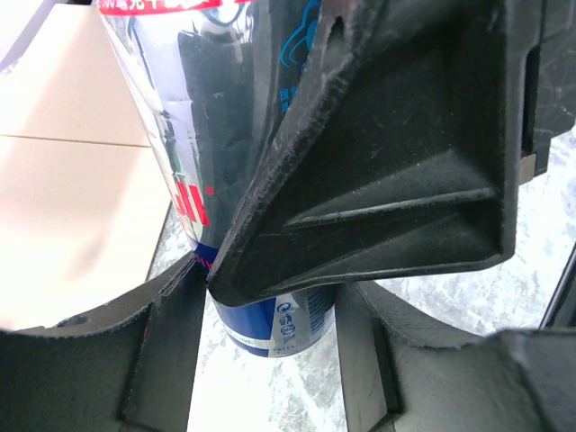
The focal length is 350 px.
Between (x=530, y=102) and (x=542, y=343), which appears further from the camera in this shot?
(x=530, y=102)

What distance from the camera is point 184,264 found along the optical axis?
4.96 inches

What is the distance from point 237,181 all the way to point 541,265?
33.7 centimetres

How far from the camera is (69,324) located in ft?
0.242

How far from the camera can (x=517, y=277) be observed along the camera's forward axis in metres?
0.313

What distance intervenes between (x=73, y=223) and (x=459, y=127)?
0.366 m

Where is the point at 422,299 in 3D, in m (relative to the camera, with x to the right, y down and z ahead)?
(0.120, 0.072, 0.311)

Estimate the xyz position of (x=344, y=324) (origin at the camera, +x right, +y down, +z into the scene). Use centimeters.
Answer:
(1.9, 3.4, 11.4)

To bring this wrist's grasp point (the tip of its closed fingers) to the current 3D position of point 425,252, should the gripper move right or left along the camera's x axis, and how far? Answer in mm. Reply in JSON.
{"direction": "right", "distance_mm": 41}

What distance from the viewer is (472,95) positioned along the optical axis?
6.2 centimetres

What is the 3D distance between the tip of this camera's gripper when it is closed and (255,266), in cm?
5.6

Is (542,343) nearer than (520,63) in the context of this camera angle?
Yes

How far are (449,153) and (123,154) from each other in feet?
1.209

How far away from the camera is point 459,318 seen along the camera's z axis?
30.1 centimetres

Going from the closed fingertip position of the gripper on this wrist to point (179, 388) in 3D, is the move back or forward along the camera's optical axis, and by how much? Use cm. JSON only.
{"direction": "back", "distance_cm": 4.5}

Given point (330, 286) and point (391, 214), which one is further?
point (330, 286)

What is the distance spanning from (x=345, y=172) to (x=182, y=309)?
0.210ft

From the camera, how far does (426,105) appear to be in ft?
0.227

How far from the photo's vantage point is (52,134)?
1.294ft

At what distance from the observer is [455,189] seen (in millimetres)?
75

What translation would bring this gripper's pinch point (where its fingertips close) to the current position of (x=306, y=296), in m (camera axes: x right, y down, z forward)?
(0.013, 0.009, -0.028)

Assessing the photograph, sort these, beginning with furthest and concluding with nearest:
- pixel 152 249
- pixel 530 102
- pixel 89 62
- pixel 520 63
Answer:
pixel 89 62
pixel 152 249
pixel 530 102
pixel 520 63

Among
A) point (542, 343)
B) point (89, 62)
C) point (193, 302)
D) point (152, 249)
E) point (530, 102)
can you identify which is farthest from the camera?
point (89, 62)

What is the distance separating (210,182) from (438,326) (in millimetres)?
63

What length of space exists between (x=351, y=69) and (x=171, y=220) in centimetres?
33.5

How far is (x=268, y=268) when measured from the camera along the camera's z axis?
9.5 centimetres

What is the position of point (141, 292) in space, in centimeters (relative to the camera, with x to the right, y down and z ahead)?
(-4.0, 2.1, 9.7)
